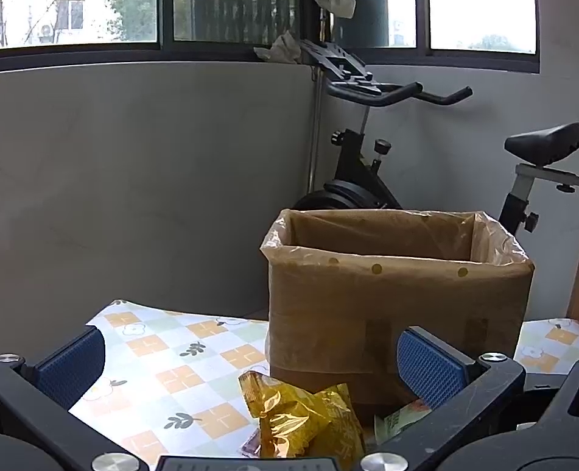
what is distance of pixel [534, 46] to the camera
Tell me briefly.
1.32 meters, roughly.
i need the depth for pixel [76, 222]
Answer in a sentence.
It's roughly 1.23 meters from the lens.
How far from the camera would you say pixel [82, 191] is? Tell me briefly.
Roughly 1.23 meters from the viewpoint.
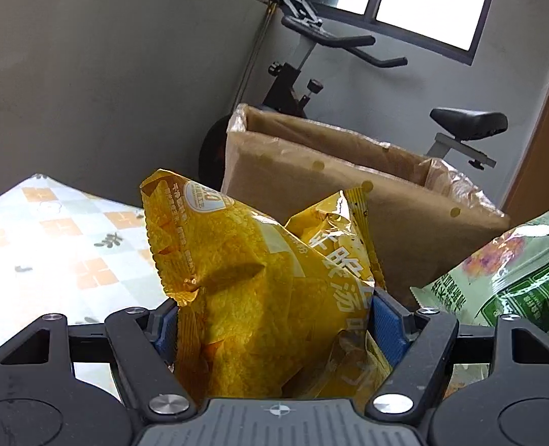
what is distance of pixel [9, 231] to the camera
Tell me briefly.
0.42 meters, roughly.
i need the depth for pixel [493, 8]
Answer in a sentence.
It's roughly 1.04 meters from the lens.
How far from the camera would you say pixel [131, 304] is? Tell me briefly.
Roughly 0.40 meters from the viewpoint.
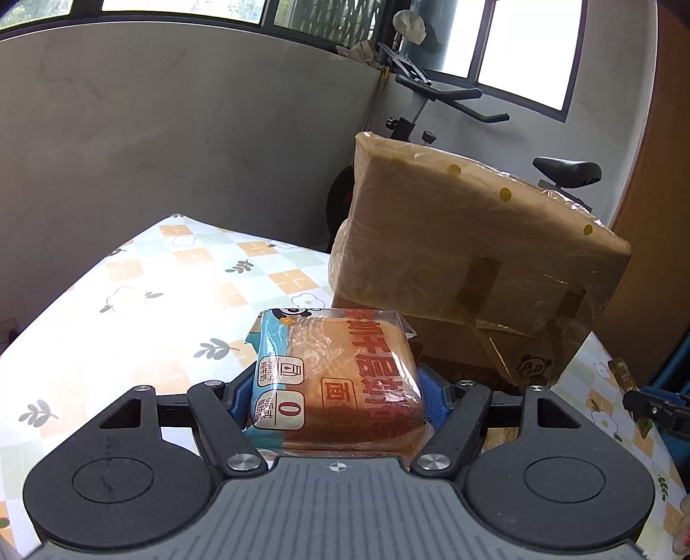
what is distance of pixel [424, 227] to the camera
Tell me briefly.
0.25 meters, roughly.
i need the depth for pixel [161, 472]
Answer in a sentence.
It's roughly 0.05 meters from the lens.
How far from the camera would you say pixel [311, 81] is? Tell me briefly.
Roughly 1.14 meters from the viewpoint.
